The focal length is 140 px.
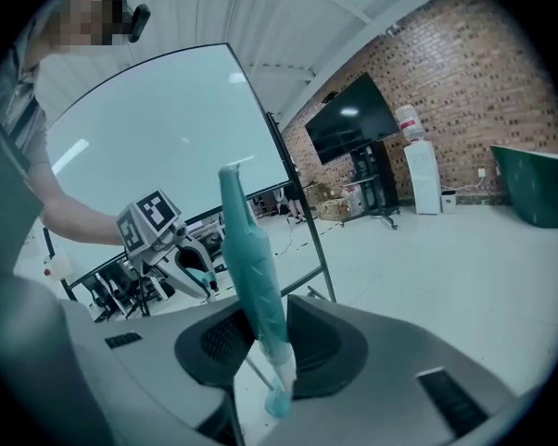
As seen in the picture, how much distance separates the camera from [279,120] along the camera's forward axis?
10.318 ft

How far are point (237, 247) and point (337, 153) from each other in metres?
2.018

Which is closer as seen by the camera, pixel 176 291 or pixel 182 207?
pixel 182 207

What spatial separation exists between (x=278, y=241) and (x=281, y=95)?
2993 millimetres

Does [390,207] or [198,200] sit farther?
[390,207]

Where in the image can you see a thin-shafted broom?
[253, 259]

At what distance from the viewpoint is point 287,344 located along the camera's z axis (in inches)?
3.37

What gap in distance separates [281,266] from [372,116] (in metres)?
1.904

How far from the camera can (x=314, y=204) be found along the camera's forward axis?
121.47 inches

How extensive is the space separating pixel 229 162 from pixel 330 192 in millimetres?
2802

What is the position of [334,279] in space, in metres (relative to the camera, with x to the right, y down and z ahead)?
(0.437, 0.448, 1.017)

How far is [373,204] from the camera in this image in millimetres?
1856

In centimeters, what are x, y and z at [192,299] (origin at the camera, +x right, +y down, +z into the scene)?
(-108.5, 95.8, 144.7)

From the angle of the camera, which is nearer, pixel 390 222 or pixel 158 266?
pixel 158 266

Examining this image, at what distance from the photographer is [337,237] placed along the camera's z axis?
169.7 cm

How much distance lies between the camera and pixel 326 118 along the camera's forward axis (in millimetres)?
1521

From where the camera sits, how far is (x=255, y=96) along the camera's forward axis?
0.480 meters

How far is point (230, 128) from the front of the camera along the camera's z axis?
17.99 inches
